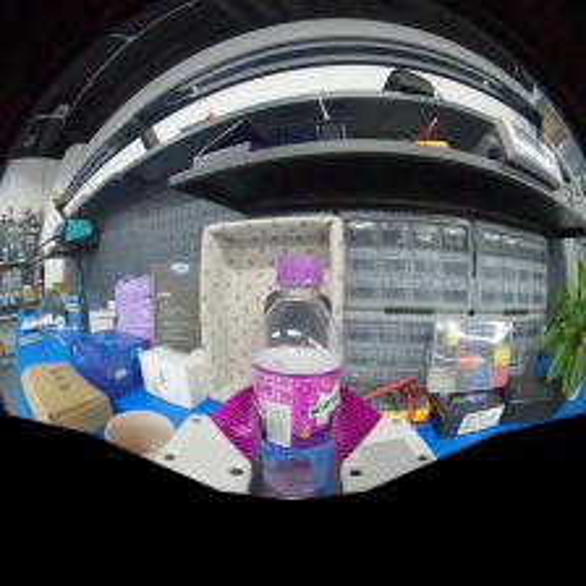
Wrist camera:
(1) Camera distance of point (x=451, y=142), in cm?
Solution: 41.5 centimeters
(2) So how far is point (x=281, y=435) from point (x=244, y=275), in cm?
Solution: 37.7 centimeters
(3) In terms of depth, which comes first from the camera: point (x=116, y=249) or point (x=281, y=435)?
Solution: point (x=281, y=435)
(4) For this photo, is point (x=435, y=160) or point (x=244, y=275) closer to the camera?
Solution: point (x=435, y=160)
